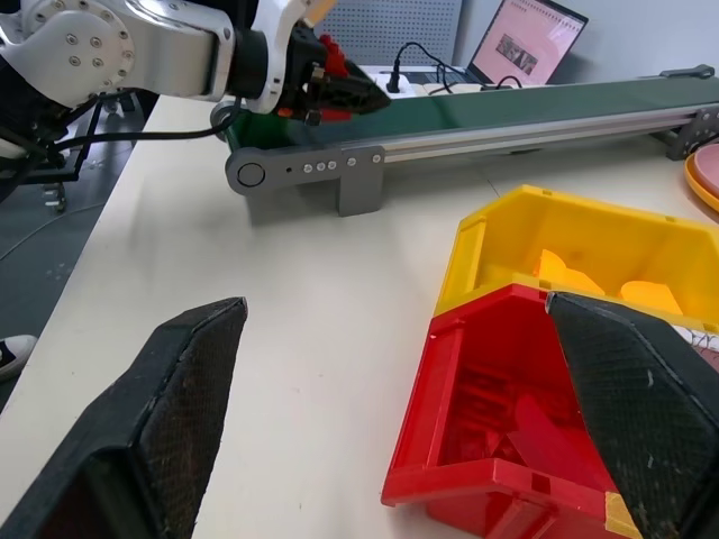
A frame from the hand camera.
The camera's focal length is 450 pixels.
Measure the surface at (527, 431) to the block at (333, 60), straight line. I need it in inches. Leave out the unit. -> 11.4
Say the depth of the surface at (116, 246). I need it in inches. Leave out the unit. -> 14.5
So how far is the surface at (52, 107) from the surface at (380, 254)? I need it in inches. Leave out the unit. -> 10.0
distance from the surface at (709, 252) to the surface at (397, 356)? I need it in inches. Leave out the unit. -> 8.9
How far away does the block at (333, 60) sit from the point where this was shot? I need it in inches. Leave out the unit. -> 13.4
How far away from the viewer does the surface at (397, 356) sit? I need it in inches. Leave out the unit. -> 11.8
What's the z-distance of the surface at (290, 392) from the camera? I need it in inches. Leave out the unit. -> 10.9
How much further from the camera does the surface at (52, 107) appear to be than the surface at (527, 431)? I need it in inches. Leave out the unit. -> 2.1
